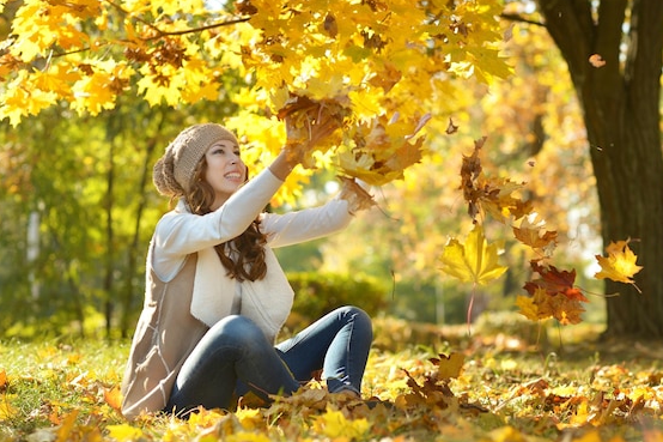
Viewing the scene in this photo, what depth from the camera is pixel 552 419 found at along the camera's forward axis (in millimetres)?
2902

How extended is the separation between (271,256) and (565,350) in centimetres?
416

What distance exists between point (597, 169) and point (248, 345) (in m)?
4.78

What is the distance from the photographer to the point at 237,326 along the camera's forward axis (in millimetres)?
2950

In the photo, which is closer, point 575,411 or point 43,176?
point 575,411

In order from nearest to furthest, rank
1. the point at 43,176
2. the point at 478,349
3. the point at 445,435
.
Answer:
the point at 445,435 < the point at 478,349 < the point at 43,176

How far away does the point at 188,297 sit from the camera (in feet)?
10.5

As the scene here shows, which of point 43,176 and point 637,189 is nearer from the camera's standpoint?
point 637,189

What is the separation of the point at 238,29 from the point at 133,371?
2102 mm

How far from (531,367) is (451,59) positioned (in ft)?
7.98

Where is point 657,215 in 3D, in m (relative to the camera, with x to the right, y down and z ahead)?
(2.57, -0.05, 6.98)

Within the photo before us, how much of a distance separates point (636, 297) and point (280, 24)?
14.9ft

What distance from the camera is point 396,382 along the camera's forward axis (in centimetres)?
407

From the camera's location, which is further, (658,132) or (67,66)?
(658,132)

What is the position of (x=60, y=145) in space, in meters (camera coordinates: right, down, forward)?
(-2.90, -0.81, 9.57)

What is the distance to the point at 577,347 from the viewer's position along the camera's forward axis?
6.97 m

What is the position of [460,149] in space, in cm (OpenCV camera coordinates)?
(237, -132, 1638)

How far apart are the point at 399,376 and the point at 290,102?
2.02m

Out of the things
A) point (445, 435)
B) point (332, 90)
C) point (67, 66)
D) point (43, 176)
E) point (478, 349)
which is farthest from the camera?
point (43, 176)

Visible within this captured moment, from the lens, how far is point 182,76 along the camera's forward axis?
4.40 m

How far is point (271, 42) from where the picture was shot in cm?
367

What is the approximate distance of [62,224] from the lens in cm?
984

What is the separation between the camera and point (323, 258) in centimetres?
3144
